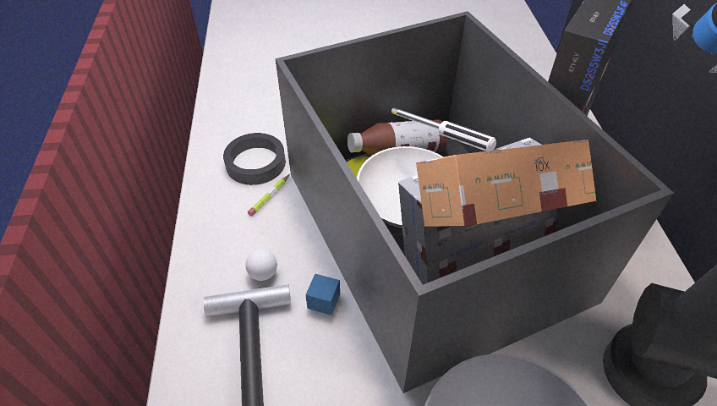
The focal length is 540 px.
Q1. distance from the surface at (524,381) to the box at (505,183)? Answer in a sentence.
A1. They're about 23.8cm apart.

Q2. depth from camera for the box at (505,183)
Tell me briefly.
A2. Estimated at 55.5cm.

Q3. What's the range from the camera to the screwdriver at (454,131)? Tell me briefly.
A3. 69.8cm or so.

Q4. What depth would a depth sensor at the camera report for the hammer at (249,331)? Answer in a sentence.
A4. I'd estimate 66.5cm.

